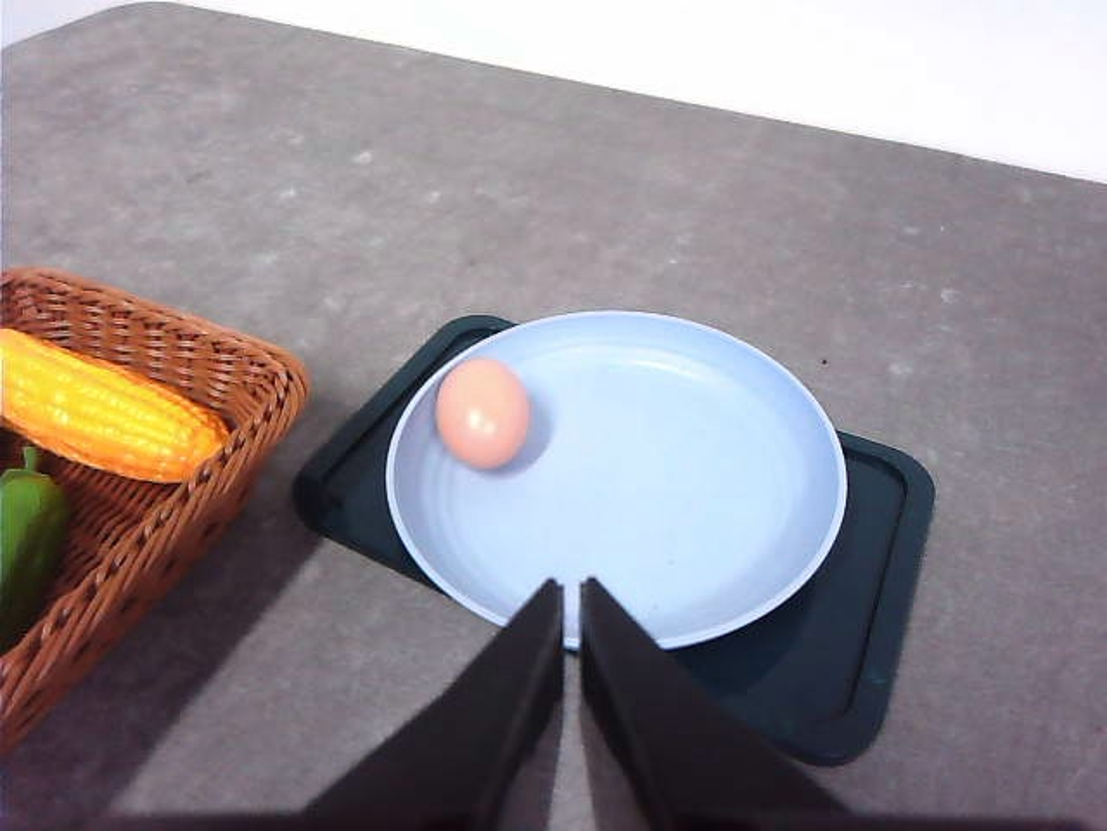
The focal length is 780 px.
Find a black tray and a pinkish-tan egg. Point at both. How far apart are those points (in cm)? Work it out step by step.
Black tray: pixel (846, 677), depth ≈ 29.9 cm
Pinkish-tan egg: pixel (485, 411), depth ≈ 34.6 cm
Offset in the image plane ≈ 17.5 cm
Depth offset = 34.6 − 29.9 = 4.7 cm
Straight-line distance = √(offset in the image plane² + depth offset²) = √(17.5² + 4.7²) = 18.1 cm
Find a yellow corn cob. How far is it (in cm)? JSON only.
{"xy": [97, 407], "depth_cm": 33.5}
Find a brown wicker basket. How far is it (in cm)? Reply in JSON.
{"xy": [156, 518], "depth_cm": 27.9}
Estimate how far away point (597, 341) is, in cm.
41.2
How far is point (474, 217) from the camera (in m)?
0.539
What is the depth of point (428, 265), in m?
0.497
